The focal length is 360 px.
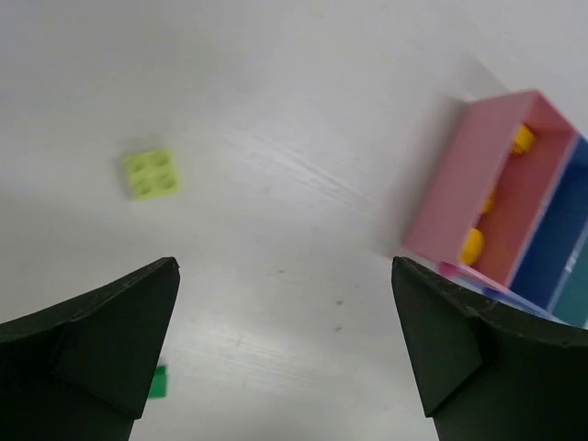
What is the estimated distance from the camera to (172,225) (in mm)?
275

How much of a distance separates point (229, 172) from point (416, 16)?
0.228m

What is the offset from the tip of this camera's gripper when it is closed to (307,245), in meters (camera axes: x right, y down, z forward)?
(0.015, 0.002, 0.173)

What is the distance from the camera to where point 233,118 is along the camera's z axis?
281 millimetres

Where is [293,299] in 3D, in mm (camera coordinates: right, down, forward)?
(-3, 66, 325)

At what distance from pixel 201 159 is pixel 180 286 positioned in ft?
0.332

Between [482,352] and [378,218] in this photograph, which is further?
[378,218]

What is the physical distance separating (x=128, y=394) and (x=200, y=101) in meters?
0.218

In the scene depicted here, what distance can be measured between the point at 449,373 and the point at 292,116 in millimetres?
246

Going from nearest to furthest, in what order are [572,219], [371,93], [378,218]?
[371,93]
[378,218]
[572,219]

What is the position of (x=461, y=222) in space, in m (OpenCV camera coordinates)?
(0.142, -0.003, 0.308)

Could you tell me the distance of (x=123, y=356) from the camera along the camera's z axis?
0.105 m

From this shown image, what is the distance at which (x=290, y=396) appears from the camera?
341 millimetres

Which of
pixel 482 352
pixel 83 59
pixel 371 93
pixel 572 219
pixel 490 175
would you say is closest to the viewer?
pixel 482 352

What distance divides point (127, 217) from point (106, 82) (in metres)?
0.094

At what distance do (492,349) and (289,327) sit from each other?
0.268 meters

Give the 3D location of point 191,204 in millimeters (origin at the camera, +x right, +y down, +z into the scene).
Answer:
(-81, -16, 278)

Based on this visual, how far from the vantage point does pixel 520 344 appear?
0.064 metres

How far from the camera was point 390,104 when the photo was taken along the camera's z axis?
33.3 cm

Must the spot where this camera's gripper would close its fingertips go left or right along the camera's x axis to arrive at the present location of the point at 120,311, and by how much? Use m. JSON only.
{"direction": "left", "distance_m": 0.045}

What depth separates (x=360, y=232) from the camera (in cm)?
34.2

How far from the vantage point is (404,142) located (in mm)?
345

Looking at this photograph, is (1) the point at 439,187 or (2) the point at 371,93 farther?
(1) the point at 439,187

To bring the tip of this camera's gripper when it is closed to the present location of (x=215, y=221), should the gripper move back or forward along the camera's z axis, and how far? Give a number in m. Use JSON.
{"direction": "forward", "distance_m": 0.138}

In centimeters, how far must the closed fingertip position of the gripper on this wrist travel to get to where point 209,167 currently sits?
15.6

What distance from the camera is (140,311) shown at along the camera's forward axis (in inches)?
4.56

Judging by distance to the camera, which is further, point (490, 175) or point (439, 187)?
point (439, 187)
